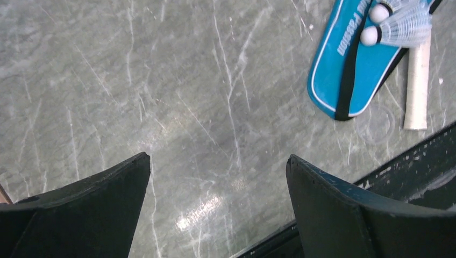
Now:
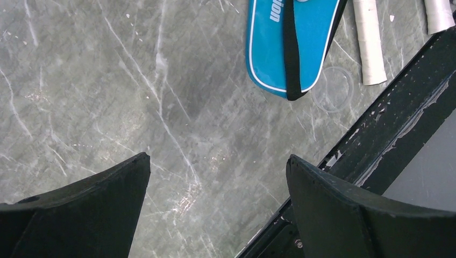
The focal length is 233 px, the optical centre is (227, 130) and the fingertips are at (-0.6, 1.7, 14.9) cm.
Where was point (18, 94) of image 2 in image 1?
[135, 50]
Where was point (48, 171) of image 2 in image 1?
[130, 113]
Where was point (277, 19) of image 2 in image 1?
[342, 53]
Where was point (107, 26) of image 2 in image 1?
[214, 22]
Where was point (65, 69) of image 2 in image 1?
[173, 43]
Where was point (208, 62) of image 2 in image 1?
[278, 70]
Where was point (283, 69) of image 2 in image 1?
[337, 92]
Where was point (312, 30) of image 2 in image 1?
[369, 70]
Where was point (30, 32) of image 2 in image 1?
[161, 11]
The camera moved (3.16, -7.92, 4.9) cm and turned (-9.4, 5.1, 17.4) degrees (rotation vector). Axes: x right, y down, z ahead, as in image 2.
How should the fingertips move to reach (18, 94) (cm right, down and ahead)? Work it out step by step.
In image 1: (135, 50)
Lens distortion: small
With the camera's turn undone = (135, 50) rotated by (9.4, -5.1, -17.4) degrees = (75, 39)
Disparity in x = 75 - 18 = 57 px
Pixels from centre = 75 - 227 = -152 px
Depth = (focal length · move right - pixels from centre · move ahead) / disparity = (233 · 3.16 - (-152) · 4.9) / 57 = (736.28 - (-744.8)) / 57 = 1481.08 / 57 = 26.0 cm
Right of the camera ≈ -23.7 cm
Down from the camera ≈ -4.0 cm
From the fingertips = (right, down, depth) - fingertips = (-23.7, -4.0, 26.0) - (-0.6, 1.7, 14.9) = (-23.1, -5.7, 11.1) cm
Between the fingers? no
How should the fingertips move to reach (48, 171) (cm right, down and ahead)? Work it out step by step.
In image 1: (130, 113)
Lens distortion: small
With the camera's turn undone = (130, 113) rotated by (9.4, -5.1, -17.4) degrees = (97, 108)
Disparity in y = 108 - 171 = -63 px
Pixels from centre = 108 - 130 = -22 px
Depth = (focal length · move down - pixels from centre · move ahead) / disparity = (233 · (-7.92) - (-22) · 4.9) / (-63) = (-1845.36 - (-107.8)) / (-63) = -1737.56 / (-63) = 27.6 cm
Right of the camera ≈ -21.6 cm
Down from the camera ≈ 5.0 cm
From the fingertips = (right, down, depth) - fingertips = (-21.6, 5.0, 27.6) - (-0.6, 1.7, 14.9) = (-21.0, 3.3, 12.7) cm
Between the fingers? no
